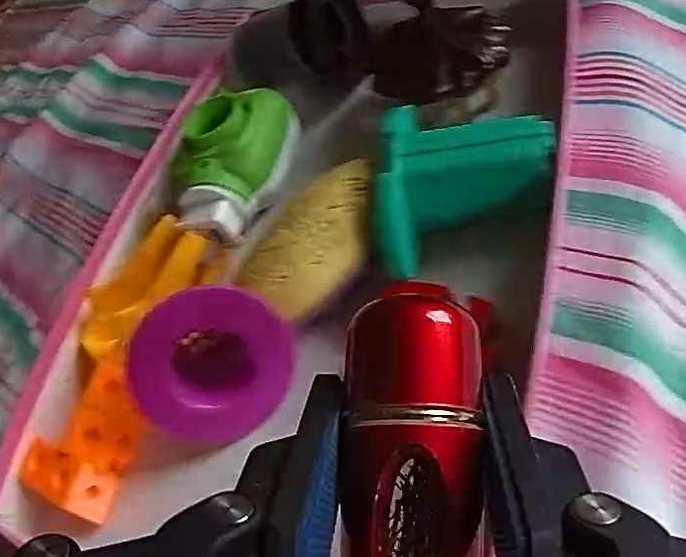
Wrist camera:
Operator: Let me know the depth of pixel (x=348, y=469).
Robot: The depth is 0.104 m.
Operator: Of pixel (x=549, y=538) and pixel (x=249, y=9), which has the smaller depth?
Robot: Pixel (x=549, y=538) is closest.
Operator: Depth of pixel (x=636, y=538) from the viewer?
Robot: Its depth is about 0.071 m.
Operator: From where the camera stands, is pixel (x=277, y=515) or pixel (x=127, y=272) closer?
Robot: Should be pixel (x=277, y=515).
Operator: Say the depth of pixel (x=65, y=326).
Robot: Looks like 0.240 m.
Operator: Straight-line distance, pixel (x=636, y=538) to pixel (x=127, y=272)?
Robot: About 0.217 m apart.
